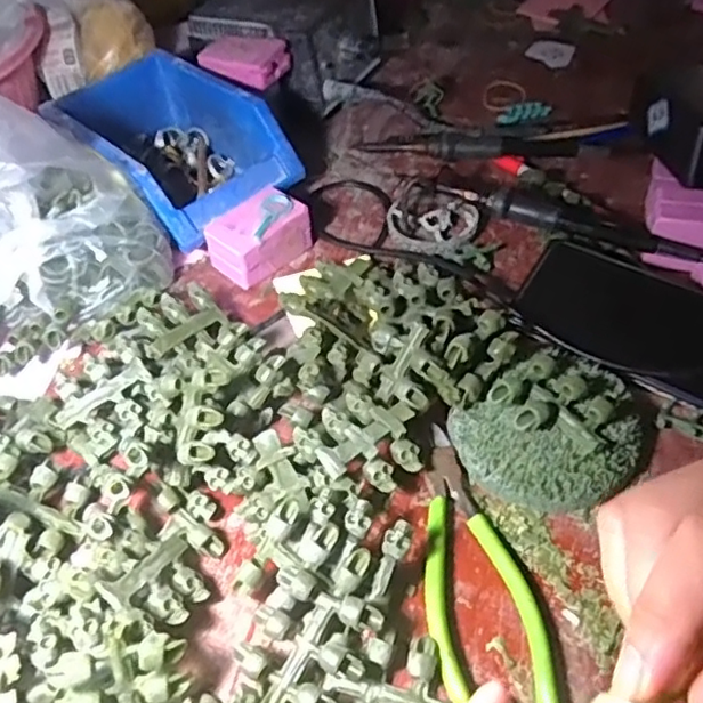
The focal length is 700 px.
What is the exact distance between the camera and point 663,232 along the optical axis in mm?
478

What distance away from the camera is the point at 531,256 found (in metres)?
0.516

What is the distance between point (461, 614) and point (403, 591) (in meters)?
0.031

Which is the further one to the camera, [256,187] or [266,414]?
[256,187]

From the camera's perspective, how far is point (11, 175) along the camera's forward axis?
406mm

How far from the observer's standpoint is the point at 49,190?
1.622 feet

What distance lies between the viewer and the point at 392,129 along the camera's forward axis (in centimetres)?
64.0

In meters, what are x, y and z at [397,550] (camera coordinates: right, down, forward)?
(0.023, 0.098, 0.342)

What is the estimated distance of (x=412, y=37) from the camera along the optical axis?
764 millimetres

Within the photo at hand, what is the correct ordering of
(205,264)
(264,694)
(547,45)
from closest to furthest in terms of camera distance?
1. (264,694)
2. (205,264)
3. (547,45)

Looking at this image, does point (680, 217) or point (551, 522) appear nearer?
point (551, 522)

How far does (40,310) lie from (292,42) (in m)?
0.305

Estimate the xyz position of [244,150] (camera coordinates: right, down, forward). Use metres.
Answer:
(-0.091, -0.171, 0.594)

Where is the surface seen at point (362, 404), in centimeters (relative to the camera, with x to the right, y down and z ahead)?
(0.6, 3.0, 39.8)

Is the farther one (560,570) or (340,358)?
(340,358)

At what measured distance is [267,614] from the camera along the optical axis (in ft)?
1.093

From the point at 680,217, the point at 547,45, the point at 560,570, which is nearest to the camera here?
the point at 560,570

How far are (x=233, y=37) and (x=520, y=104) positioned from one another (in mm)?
265

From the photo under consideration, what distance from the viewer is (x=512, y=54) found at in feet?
2.317

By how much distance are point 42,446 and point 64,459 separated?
16 mm

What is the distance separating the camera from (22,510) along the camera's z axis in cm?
37.7

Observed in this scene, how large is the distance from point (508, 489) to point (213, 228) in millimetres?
277

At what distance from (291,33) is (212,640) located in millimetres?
486
